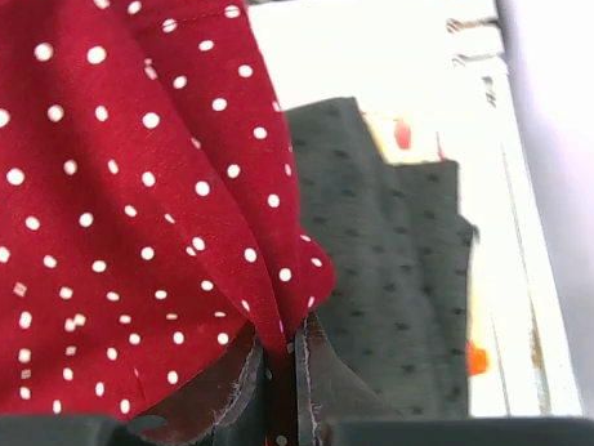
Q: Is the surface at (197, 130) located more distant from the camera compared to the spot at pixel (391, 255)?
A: nope
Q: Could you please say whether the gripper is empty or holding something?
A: Holding something.
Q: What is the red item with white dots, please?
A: A piece of polka-dot fabric.
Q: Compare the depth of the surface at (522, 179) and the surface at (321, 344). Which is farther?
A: the surface at (522, 179)
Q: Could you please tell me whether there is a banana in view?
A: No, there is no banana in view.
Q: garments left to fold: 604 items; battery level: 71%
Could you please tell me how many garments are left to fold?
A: There are 604 items left to fold.
